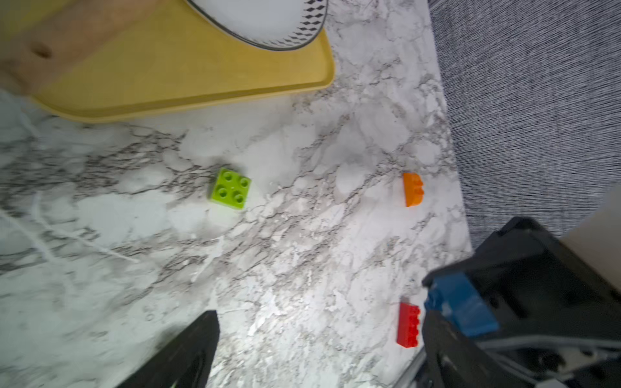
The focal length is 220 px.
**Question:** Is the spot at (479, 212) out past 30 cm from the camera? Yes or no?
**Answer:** Yes.

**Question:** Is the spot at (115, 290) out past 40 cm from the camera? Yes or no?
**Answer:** No.

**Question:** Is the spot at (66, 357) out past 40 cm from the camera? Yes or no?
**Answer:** No.

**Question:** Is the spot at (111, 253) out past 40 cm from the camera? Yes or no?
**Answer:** No.

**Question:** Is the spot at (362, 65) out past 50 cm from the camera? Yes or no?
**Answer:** No.

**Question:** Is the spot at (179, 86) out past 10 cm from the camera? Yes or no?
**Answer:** Yes.

